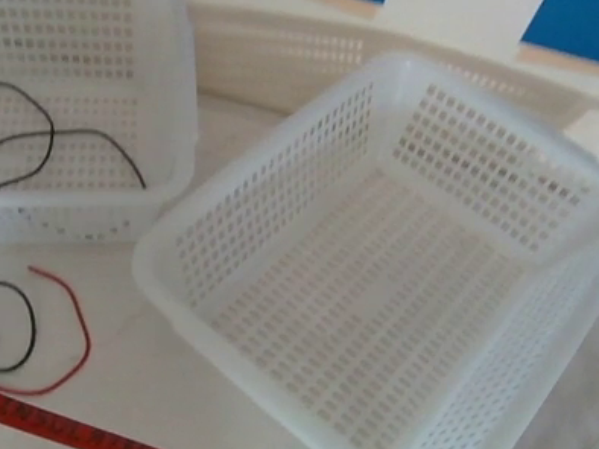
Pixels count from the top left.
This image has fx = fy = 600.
Operator: Assuming the camera doesn't move, which way should the white perforated plastic basket at (397, 273) be pushed sideways so it sits in the horizontal centre of the image?
(A) left (B) right
Robot: A
Operator: Is a finger opening of 400 millimeters too small for the white perforated plastic basket at (397, 273)?
(A) Yes (B) No
Robot: B
